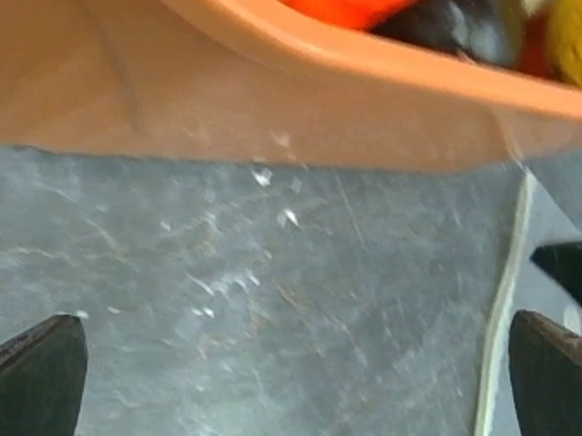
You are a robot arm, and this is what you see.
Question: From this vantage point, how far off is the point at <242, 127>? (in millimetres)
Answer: Approximately 257 mm.

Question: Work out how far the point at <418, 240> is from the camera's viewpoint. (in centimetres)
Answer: Approximately 44.3 cm.

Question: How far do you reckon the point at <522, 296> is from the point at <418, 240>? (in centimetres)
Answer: Approximately 11.4 cm.

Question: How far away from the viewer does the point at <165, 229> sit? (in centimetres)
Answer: Approximately 32.5 cm.

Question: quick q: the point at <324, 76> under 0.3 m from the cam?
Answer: Yes.

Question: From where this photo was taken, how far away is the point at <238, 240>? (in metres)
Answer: Approximately 0.350 m.

